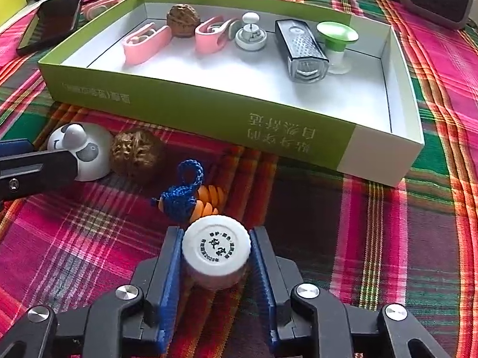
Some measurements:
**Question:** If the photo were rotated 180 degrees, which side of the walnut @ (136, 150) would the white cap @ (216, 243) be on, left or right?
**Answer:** Left.

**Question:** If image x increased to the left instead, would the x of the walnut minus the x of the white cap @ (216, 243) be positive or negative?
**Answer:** Positive.

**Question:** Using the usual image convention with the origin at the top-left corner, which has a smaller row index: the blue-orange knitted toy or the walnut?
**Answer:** The walnut.

